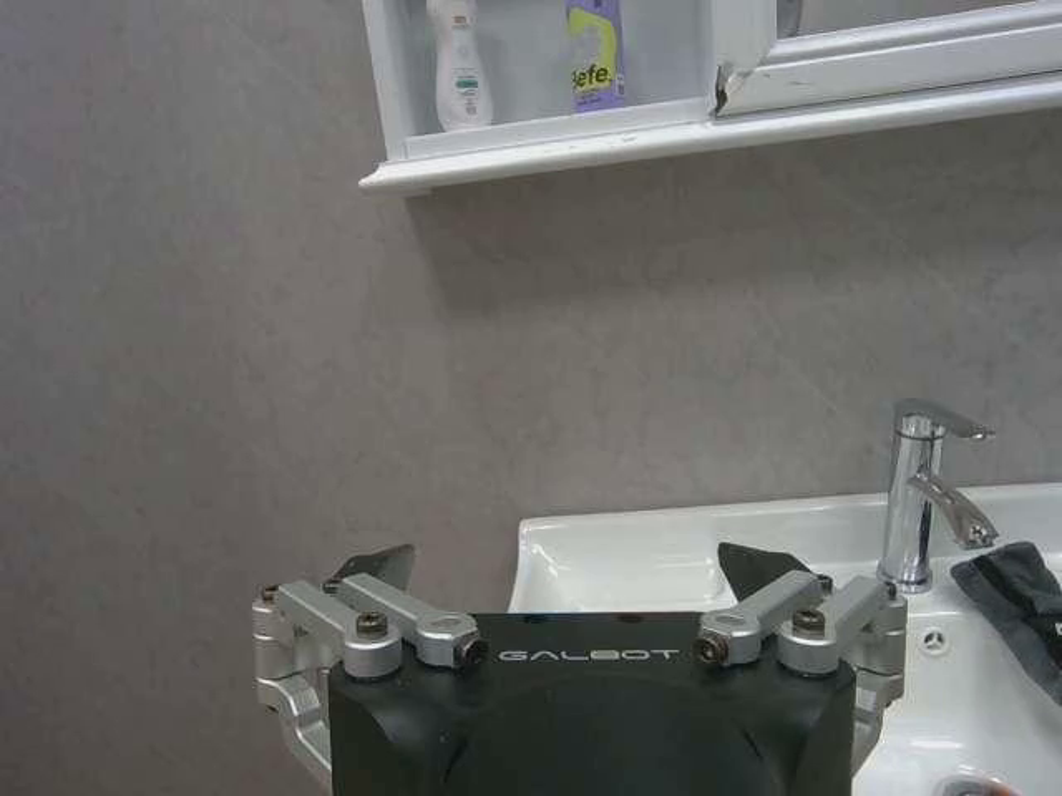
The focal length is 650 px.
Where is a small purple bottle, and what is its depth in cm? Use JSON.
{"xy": [594, 29], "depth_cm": 52.7}
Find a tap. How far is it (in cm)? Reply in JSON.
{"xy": [923, 422], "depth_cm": 57.7}
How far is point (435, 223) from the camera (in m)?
0.67
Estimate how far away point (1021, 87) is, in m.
0.49
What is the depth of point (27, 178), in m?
0.70
